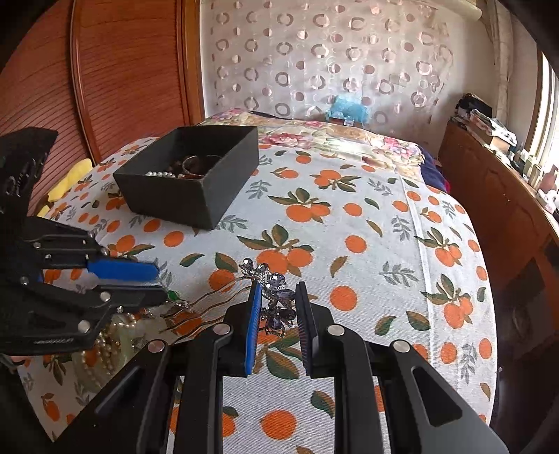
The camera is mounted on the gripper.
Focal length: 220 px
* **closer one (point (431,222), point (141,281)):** point (141,281)
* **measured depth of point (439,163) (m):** 1.523
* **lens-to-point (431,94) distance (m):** 1.220
